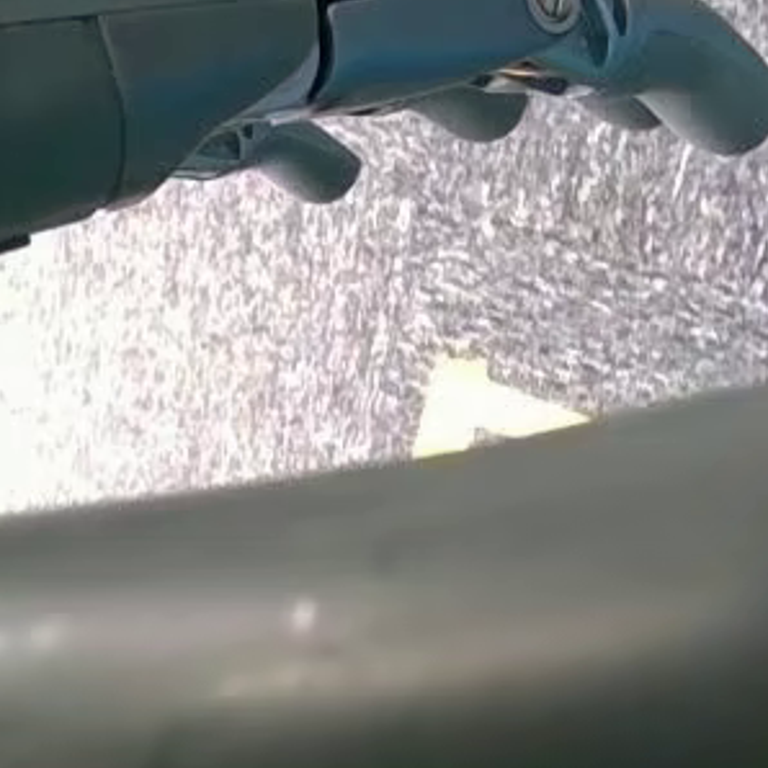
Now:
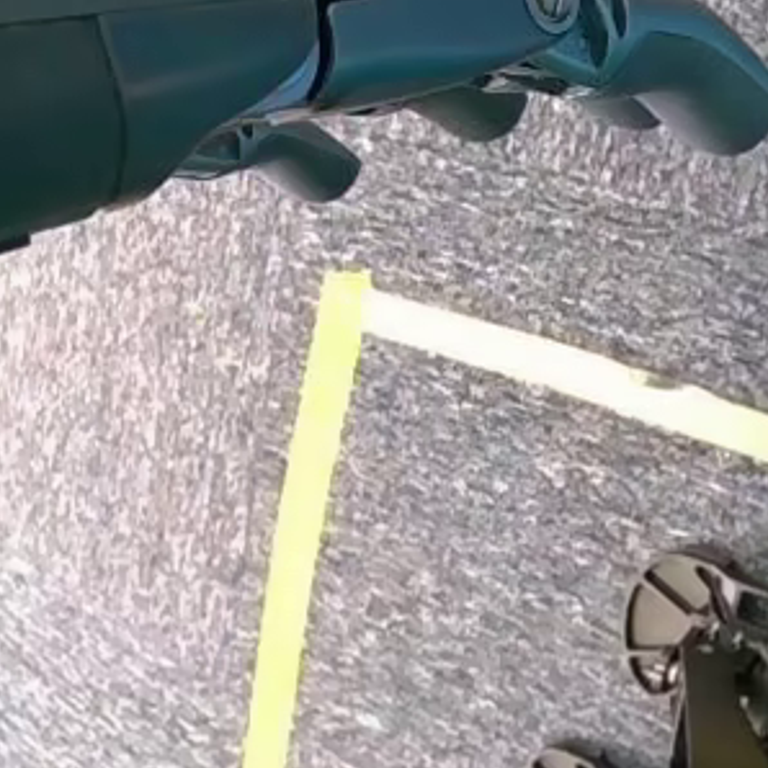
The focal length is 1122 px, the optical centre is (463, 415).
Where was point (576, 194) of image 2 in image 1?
[721, 303]
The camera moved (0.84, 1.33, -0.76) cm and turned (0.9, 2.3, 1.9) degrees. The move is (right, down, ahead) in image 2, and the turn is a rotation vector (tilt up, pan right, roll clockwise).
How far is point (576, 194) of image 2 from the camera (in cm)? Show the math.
In image 1: (721, 303)
Lens distortion: small
Without the rotation = (721, 303) rotated by (-0.9, -2.3, -1.9) degrees = (670, 314)
Parallax in y = 314 − 194 = 120 px
Pixels from centre = 314 − 415 = -101 px
Depth = (focal length × move down − pixels from centre × move ahead) / parallax = (1122 × 1.33 − (-101) × (-0.76)) / 120 = (1492.26 − 76.76) / 120 = 1415.5 / 120 = 11.8 cm
